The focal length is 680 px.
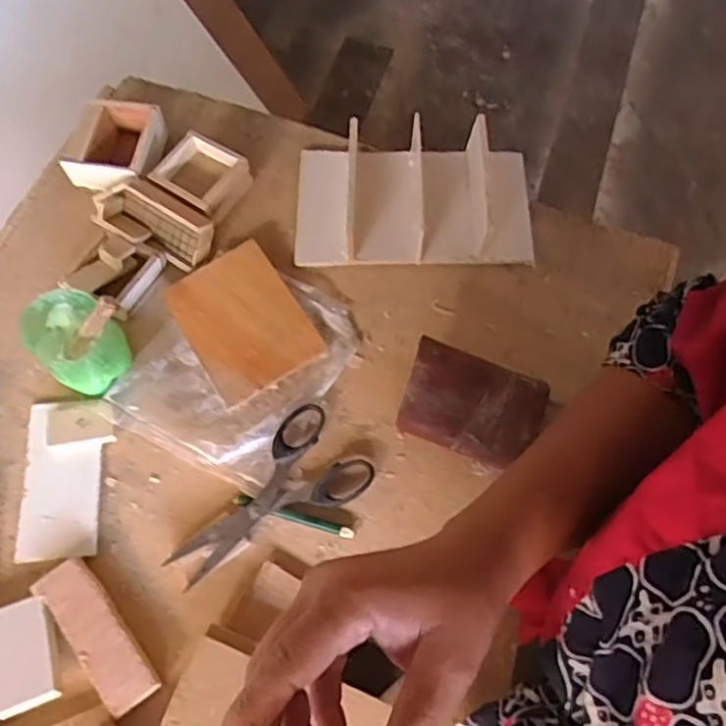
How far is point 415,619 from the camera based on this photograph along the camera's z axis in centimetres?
28.6

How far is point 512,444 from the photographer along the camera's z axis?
485mm

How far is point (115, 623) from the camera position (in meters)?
0.452

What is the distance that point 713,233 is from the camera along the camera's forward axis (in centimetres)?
165.7

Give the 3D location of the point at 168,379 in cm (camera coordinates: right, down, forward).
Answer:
(-15.3, 1.3, 53.8)

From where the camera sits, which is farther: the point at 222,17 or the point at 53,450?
the point at 222,17

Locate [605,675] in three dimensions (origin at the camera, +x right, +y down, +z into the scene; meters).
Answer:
(0.098, 0.126, 0.275)

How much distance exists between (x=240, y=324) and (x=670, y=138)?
1.625m

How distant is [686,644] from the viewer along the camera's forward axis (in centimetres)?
24.3

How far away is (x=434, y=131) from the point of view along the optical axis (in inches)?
80.30

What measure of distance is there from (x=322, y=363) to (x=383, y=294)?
8.3 cm

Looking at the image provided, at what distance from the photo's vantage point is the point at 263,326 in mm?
549

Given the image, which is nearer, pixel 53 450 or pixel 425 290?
pixel 53 450

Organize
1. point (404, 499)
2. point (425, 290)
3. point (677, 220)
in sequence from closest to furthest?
point (404, 499)
point (425, 290)
point (677, 220)

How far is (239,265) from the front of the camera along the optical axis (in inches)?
22.47

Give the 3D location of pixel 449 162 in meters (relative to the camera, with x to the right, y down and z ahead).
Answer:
(0.080, -0.185, 0.629)

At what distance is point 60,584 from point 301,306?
269mm

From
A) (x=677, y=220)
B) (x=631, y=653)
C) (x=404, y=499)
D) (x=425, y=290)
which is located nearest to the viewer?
(x=631, y=653)

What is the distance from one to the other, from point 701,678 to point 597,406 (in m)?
0.163

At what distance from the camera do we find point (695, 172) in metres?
1.795

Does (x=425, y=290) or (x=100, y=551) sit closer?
(x=100, y=551)

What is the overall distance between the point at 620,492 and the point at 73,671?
0.369 metres

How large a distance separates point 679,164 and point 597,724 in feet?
5.936
